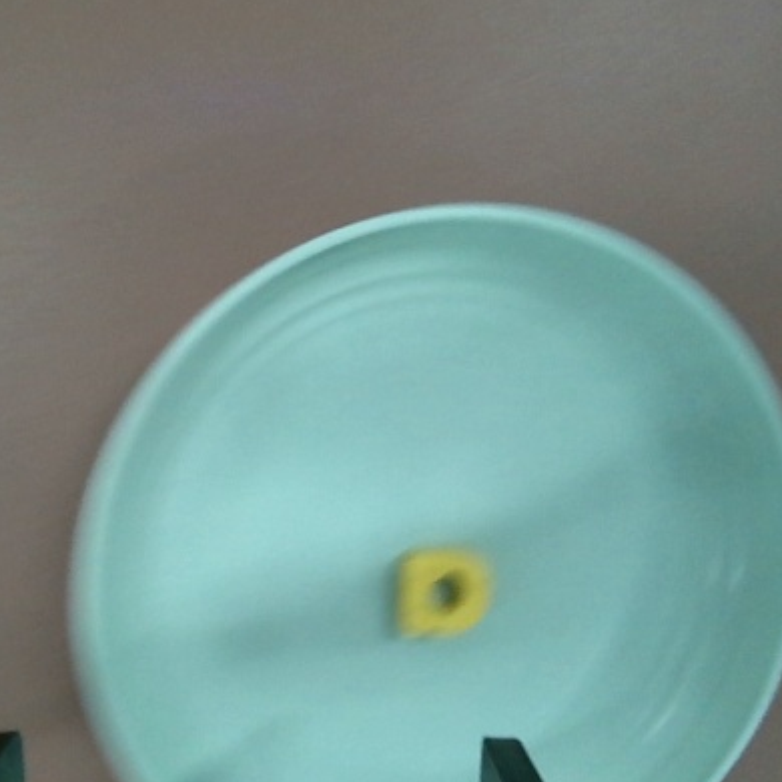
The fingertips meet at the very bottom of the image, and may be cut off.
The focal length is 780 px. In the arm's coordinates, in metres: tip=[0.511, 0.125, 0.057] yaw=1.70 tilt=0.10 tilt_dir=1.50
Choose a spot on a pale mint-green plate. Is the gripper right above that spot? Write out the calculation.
Pale mint-green plate: at (498, 379)
Going straight down, the gripper lands at: (249, 654)
Gap right in the image ≈ 0.071 m
Gap up in the image ≈ 0.076 m
Image right, in the arm's axes = (cos(yaw), sin(yaw)) = (cos(1.70), sin(1.70)) = (-0.129, 0.992)
Image up, in the arm's axes = (-sin(yaw), cos(yaw)) = (-0.992, -0.129)
Move = gap right × image right + gap up × image up = 0.071 × (-0.129, 0.992) + 0.076 × (-0.992, -0.129) = (-0.085, 0.061) m
Goal = tip + move = (0.511, 0.125) + (-0.085, 0.061) = (0.426, 0.186) m
Distance to move = √((-0.085)² + 0.061²) = 0.105 m
Lined up (within 0.02 m)? 0.105 ≥ 0.02, so no
